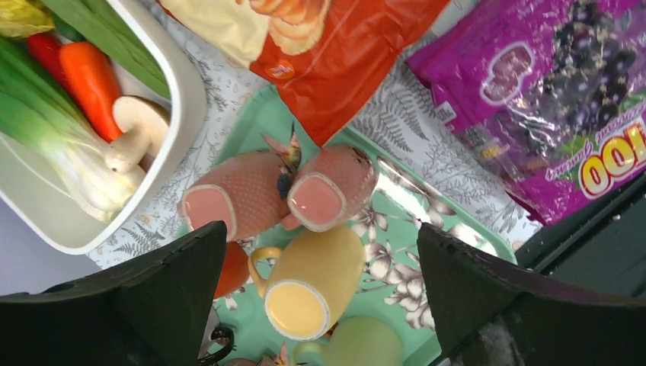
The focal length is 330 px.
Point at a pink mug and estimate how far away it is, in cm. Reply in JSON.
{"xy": [335, 182], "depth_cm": 24.2}
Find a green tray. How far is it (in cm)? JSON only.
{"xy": [388, 299], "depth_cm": 34.8}
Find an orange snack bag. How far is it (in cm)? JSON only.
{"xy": [321, 46], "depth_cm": 28.2}
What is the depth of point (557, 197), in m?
0.215
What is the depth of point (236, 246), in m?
0.381
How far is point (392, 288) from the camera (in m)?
0.344
